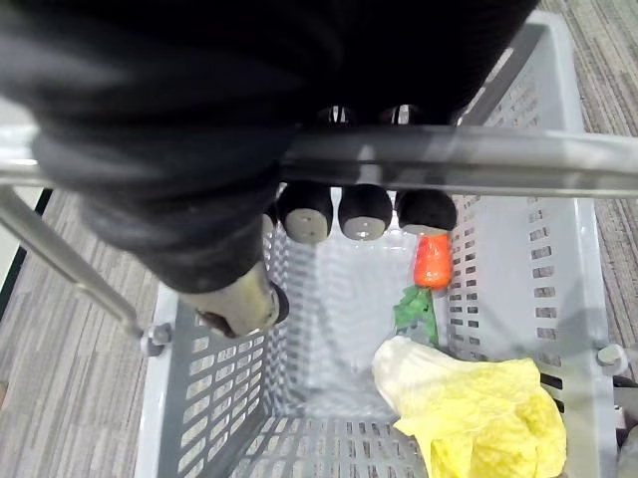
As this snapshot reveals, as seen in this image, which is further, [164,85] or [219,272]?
[219,272]

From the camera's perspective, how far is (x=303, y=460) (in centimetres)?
25.4

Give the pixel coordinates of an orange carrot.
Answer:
[433, 261]

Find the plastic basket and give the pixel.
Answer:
(204,399)

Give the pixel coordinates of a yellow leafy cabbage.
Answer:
[487, 403]

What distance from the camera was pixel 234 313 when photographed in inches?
3.36

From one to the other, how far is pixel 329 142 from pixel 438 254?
324 millimetres

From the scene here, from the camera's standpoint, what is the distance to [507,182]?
0.076m

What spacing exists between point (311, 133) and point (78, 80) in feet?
0.158

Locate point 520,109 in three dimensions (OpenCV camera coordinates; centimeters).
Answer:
(16.9, -11.4, 24.1)

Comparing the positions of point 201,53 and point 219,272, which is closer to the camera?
point 201,53

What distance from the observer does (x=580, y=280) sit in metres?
0.179

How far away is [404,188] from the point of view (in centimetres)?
8.3

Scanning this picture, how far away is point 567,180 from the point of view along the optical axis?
0.074 m

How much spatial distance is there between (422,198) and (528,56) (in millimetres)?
234

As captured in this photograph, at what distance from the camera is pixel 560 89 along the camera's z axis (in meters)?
0.200

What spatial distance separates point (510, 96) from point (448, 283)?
0.672ft

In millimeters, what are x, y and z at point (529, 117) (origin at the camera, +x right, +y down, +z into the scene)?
(168, -103, 230)

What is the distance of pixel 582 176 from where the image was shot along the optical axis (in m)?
0.072
